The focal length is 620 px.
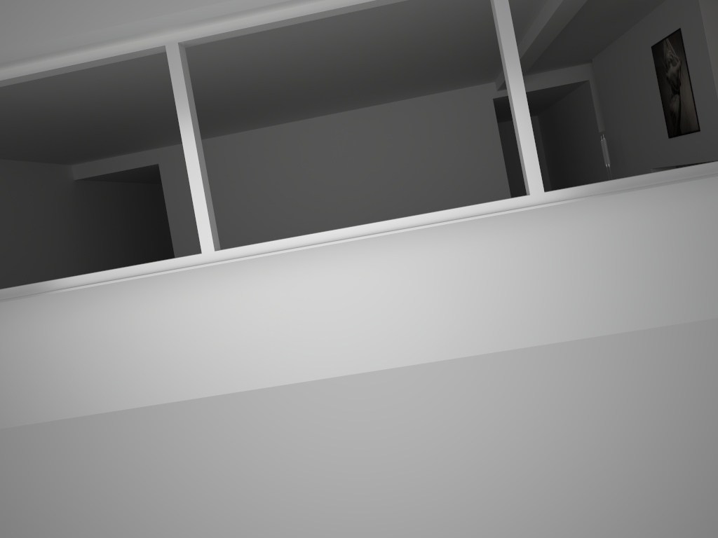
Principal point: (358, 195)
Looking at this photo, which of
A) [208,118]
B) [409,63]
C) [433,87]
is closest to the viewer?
[409,63]

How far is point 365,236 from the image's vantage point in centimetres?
359

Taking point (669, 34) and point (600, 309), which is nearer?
point (600, 309)

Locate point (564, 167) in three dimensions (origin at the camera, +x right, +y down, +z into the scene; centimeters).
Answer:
(380, -52, 1140)

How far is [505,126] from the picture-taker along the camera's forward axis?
13.0 meters

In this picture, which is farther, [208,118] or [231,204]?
[231,204]

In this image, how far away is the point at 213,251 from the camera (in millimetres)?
3677

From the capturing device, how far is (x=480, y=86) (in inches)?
360

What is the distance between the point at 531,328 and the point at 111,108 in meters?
4.76

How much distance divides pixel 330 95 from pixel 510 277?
460cm

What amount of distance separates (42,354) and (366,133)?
5976 millimetres

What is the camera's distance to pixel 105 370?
13.4 ft

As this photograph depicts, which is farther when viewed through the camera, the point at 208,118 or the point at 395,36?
the point at 208,118

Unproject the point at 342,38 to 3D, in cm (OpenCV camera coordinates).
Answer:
(-14, -136, 536)

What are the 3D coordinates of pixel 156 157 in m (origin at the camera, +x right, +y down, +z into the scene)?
(-3.16, -0.59, 9.62)

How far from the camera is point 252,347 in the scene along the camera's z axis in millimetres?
3975

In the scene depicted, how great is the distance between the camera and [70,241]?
9342 millimetres

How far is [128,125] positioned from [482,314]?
5.26 m

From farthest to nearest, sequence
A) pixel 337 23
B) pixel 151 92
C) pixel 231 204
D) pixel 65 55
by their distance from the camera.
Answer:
pixel 231 204, pixel 151 92, pixel 337 23, pixel 65 55

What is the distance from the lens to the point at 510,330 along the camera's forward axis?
381 cm

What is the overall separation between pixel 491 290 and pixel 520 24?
3189 mm

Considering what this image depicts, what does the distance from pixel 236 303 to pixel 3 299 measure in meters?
1.39

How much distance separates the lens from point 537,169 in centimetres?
349
